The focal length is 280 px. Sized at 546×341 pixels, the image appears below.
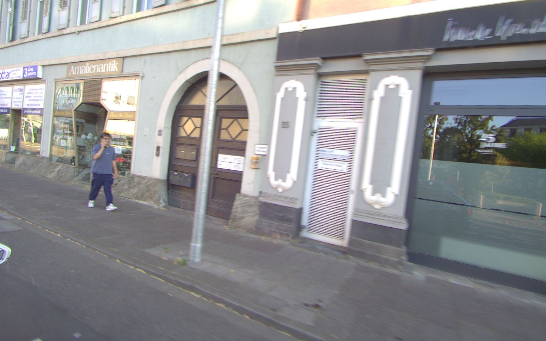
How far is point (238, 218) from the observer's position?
583cm

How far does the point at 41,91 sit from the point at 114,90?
3850 millimetres

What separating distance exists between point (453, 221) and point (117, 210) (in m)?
6.63

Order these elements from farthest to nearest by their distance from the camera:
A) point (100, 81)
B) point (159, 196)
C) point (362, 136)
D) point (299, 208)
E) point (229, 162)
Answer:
point (100, 81), point (159, 196), point (229, 162), point (299, 208), point (362, 136)

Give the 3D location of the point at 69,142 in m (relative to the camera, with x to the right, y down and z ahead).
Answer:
(-7.60, -1.28, 10.43)

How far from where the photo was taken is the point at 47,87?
1006cm

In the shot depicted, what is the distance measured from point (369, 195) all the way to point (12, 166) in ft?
45.9

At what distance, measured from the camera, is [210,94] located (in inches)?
144

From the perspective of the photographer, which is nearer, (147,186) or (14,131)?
(147,186)

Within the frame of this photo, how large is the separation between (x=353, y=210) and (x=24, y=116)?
13.3m

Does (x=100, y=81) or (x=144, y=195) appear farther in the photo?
(x=100, y=81)

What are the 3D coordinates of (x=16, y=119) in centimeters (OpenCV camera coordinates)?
(-1234, -270, 1345)

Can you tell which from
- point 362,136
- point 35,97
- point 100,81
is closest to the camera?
point 362,136

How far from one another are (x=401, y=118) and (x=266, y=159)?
2.53 meters

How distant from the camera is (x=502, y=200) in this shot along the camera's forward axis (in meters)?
4.05

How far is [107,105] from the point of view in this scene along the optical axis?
856 centimetres

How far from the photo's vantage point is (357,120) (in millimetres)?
4990

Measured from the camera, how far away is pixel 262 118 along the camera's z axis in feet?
18.7

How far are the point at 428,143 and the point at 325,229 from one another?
7.57 feet

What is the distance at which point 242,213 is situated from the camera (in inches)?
228

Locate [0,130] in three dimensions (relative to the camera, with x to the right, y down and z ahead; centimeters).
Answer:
(-1240, -207, 1271)

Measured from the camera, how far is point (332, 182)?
5.13m

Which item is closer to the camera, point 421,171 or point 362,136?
point 421,171
